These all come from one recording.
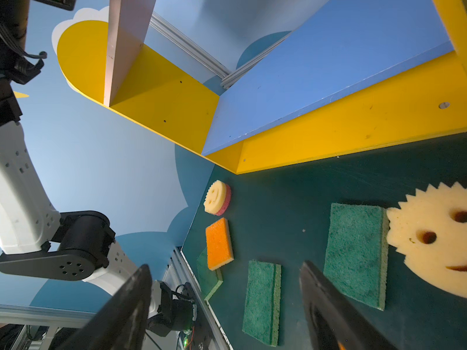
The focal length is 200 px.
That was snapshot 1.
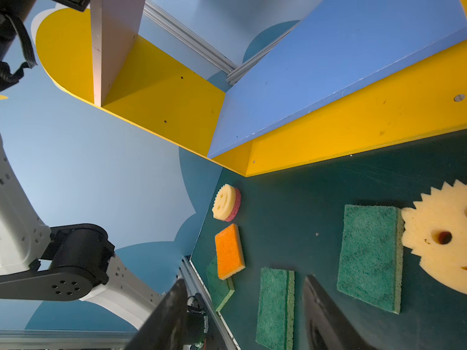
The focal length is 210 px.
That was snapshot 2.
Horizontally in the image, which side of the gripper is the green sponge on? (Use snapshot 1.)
right

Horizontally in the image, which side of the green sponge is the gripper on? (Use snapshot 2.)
left

